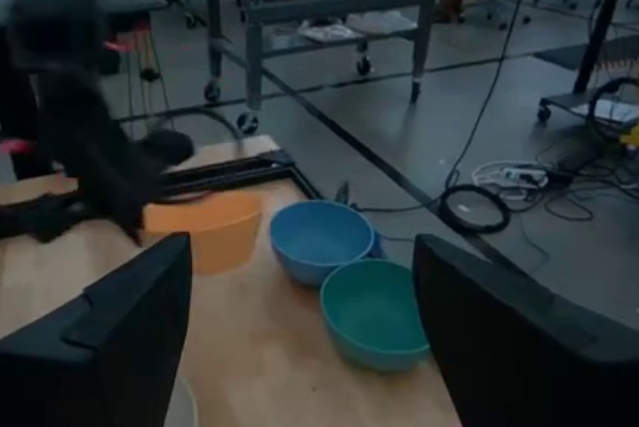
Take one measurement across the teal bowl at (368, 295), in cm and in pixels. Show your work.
True span ≈ 14.2 cm
Edges: (359, 261), (385, 371)
Apparent span = √((385 − 359)² + (371 − 261)²) = 113 px
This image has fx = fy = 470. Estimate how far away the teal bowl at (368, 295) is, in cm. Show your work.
Distance = focal length × true span / apparent span = 470 × 14.2 / 113 = 59.1 cm
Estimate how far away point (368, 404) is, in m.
0.527
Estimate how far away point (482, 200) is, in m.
2.165
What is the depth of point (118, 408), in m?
0.067
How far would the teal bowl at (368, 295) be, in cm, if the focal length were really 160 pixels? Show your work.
Distance = focal length × true span / apparent span = 160 × 14.2 / 113 = 20.1 cm
